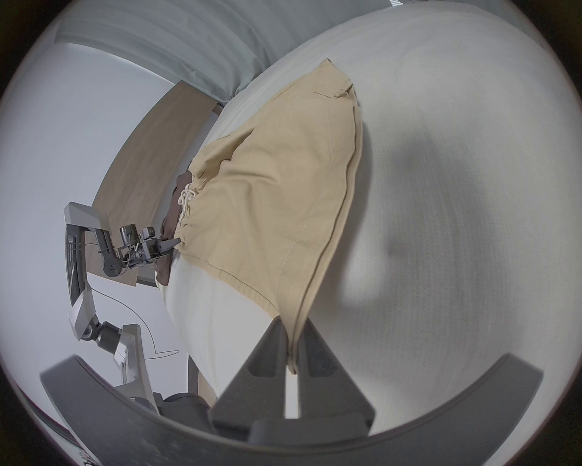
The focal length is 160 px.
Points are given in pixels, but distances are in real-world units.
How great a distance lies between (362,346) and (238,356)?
0.445 ft

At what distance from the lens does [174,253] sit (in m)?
0.440

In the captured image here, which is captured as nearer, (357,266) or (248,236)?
(357,266)

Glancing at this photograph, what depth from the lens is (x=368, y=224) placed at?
100mm

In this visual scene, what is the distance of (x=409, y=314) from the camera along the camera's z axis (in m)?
0.068

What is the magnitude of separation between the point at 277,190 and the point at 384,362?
0.164 meters

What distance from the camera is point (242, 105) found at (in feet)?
1.828

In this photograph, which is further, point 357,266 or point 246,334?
point 246,334

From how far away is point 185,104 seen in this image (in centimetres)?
83.6

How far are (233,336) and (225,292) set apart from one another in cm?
5.7

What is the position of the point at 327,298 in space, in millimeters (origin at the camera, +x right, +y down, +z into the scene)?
(26, 45, 103)

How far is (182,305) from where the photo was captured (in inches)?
11.51

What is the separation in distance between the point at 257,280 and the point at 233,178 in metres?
0.166

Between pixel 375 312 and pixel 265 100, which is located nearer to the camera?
pixel 375 312

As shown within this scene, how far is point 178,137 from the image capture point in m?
0.833

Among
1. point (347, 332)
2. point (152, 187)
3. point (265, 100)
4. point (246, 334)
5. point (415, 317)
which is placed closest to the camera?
point (415, 317)

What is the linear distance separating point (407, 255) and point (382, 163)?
0.235 ft

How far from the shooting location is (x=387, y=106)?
110mm

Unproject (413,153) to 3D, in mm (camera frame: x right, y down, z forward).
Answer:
(89, -58, 88)

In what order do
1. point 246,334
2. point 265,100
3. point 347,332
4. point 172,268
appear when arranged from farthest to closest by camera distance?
point 172,268 > point 265,100 > point 246,334 > point 347,332

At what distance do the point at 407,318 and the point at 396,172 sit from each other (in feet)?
0.312

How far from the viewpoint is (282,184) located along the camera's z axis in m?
0.155

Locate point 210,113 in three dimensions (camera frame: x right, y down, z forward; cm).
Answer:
(-64.7, -96.6, 98.4)
